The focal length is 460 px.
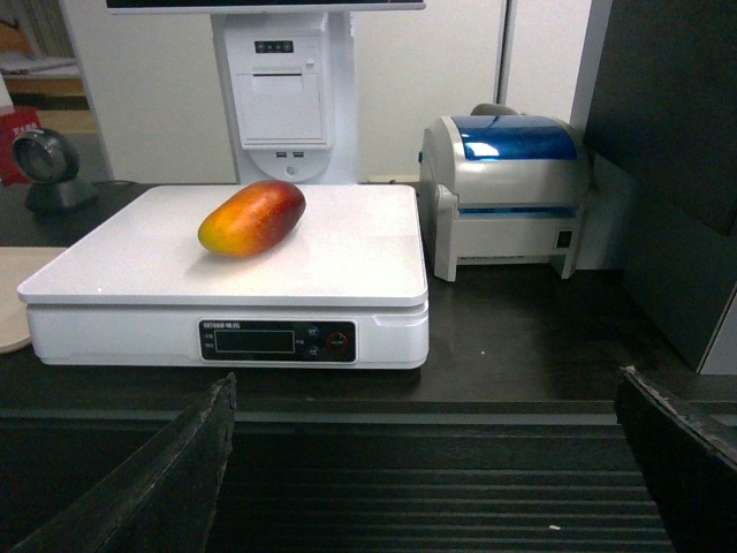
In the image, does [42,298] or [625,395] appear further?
[42,298]

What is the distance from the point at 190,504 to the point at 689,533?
8.6 cm

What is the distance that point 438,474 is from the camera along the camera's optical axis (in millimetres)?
444

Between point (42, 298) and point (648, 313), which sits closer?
point (42, 298)

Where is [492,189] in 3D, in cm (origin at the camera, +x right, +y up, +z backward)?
(13.0, 10.9, -51.6)

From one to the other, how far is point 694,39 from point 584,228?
9.44 inches

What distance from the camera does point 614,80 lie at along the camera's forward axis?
46.0 cm

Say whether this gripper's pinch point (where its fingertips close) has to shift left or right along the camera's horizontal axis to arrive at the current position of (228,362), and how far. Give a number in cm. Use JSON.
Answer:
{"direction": "left", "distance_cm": 13.5}

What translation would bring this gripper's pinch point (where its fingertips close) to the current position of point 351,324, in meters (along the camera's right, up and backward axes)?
(-0.029, -0.008, -0.287)

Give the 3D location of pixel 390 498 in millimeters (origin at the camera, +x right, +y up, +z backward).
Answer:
(15, -210, -460)

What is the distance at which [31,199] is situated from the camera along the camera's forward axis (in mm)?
784

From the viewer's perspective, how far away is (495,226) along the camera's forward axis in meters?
0.535

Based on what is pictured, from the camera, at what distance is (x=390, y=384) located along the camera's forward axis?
41.8cm

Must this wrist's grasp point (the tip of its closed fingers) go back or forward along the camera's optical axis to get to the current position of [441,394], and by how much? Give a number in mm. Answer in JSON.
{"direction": "forward", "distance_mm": 306}

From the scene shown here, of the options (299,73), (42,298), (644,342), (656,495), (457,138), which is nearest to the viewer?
(656,495)

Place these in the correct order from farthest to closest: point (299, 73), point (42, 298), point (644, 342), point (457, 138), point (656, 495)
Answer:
point (299, 73)
point (457, 138)
point (644, 342)
point (42, 298)
point (656, 495)

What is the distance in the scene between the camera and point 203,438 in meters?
0.083

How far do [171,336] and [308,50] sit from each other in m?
0.394

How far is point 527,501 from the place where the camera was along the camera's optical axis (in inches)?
18.23

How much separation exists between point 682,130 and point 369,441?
362 millimetres

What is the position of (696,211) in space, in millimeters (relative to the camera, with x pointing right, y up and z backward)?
(233, 55, -335)

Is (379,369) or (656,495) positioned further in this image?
(379,369)

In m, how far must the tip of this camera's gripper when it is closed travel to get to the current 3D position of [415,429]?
0.337

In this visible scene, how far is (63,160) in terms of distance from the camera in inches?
29.98

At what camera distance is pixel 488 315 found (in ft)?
1.690

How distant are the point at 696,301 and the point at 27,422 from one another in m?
0.628

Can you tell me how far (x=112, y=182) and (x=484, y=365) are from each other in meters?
0.839
